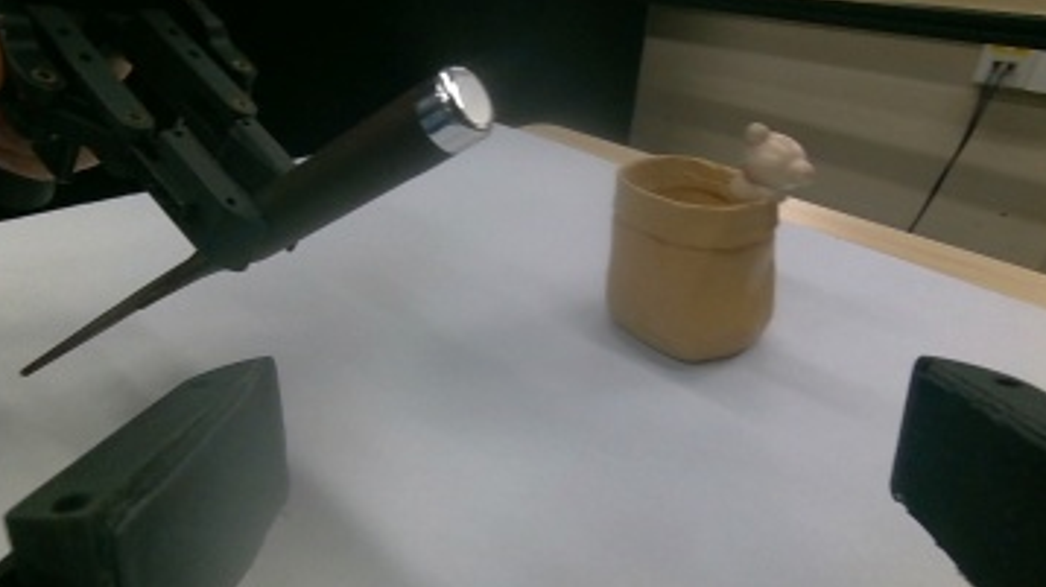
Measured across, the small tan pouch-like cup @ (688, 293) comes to 7.4 cm.
